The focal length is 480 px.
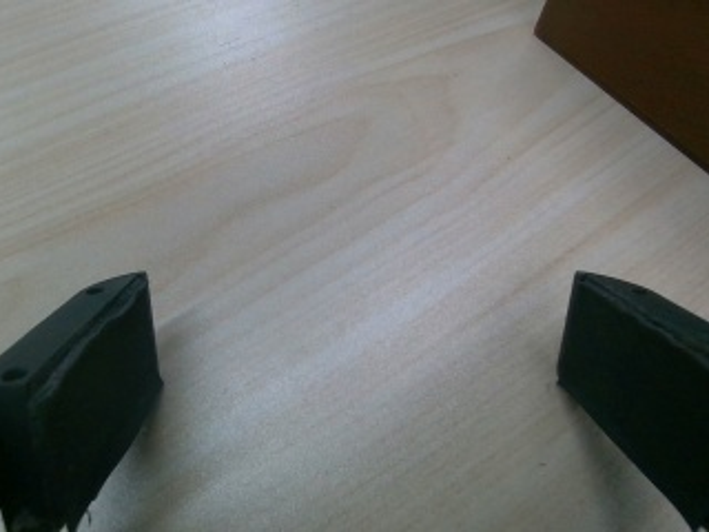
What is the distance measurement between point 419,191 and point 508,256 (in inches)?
1.05

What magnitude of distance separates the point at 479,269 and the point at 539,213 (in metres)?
0.023

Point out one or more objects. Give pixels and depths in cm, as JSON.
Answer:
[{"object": "box", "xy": [683, 91], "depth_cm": 13.0}]

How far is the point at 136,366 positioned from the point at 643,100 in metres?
0.145

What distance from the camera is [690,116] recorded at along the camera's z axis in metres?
0.131

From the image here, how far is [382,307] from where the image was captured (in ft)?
0.354

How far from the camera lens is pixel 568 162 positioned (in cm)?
13.2

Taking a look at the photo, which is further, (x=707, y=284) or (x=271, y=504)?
(x=707, y=284)

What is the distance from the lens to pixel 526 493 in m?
0.093

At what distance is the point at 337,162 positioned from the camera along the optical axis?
126 millimetres

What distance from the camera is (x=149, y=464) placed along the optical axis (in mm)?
88

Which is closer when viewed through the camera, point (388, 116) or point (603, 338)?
point (603, 338)

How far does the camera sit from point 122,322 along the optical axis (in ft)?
0.230

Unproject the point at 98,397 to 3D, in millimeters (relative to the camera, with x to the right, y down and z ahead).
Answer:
(-36, 18, 64)

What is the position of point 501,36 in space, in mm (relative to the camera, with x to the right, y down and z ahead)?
(46, -72, 156)

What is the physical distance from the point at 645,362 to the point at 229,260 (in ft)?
0.268

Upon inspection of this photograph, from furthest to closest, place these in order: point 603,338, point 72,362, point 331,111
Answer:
1. point 331,111
2. point 603,338
3. point 72,362

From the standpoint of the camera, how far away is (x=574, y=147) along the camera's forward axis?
5.32 inches
